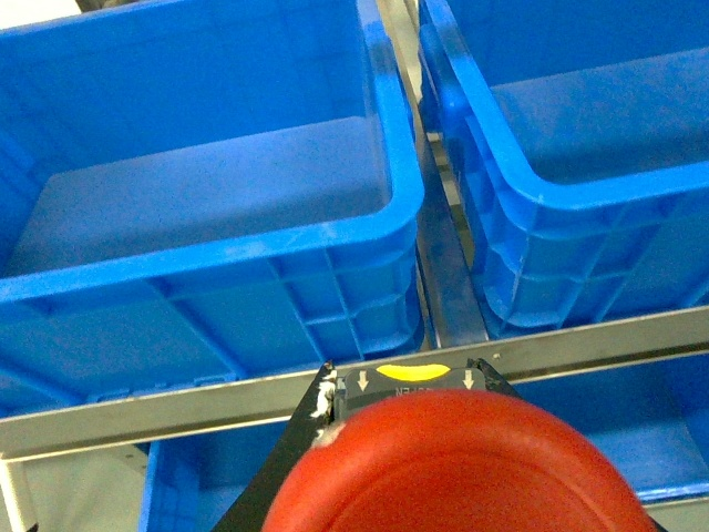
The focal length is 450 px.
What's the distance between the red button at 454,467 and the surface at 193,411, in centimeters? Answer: From the red button at 454,467 to the surface at 193,411 it is 33.5 cm.
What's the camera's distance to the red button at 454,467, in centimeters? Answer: The red button at 454,467 is at a depth of 6.7 cm.
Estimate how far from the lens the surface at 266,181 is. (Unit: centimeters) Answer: The surface at 266,181 is at a depth of 47.4 cm.
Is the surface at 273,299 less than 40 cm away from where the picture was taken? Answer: Yes
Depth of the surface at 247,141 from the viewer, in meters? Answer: The camera is separated from the surface at 247,141 by 0.510 m.
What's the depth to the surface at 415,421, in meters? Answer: The depth of the surface at 415,421 is 0.072 m.
